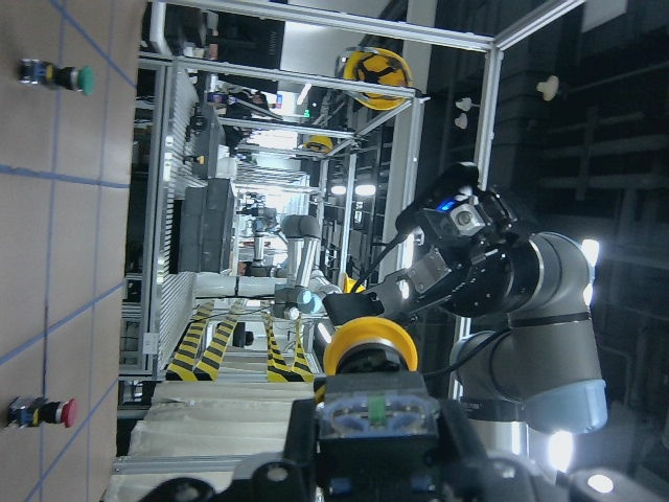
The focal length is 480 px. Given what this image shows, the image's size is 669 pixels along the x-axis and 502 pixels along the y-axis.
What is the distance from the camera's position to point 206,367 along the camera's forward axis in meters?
1.940

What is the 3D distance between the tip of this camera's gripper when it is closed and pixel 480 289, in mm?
238

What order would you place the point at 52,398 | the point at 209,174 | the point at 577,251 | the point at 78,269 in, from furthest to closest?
1. the point at 209,174
2. the point at 78,269
3. the point at 52,398
4. the point at 577,251

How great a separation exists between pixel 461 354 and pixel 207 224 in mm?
1547

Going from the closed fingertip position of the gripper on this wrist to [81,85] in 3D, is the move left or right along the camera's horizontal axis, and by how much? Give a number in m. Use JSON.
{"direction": "left", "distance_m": 0.351}

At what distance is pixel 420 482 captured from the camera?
0.443ft

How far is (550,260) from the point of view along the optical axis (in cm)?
41.6

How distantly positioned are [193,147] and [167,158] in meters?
0.530

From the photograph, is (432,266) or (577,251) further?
(577,251)

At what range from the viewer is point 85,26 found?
2.711ft

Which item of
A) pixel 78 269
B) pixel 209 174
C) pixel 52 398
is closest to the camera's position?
pixel 52 398

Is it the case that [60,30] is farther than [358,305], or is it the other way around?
[60,30]

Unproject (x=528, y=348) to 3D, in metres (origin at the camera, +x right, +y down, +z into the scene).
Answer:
(0.185, 0.093, 0.470)

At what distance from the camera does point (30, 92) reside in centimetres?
64.1

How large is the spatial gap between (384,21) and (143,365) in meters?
1.446

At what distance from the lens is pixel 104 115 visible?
3.157 feet

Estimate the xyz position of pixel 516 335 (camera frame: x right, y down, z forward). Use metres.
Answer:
(0.178, 0.082, 0.482)

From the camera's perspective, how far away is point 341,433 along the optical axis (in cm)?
13.3

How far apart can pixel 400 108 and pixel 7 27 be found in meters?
1.675

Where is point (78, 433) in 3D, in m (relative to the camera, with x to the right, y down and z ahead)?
(-0.502, 0.351, 0.940)

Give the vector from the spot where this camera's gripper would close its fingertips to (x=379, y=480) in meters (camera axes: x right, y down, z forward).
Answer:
(-0.001, 0.006, -0.025)

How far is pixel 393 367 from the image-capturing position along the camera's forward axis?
179 millimetres

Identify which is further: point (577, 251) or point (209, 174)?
point (209, 174)

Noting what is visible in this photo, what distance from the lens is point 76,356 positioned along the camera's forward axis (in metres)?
0.898

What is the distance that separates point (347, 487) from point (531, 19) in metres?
1.390

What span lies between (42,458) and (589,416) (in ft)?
2.566

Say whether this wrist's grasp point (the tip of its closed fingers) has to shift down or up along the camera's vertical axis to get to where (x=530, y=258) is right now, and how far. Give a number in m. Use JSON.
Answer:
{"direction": "up", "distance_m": 0.053}
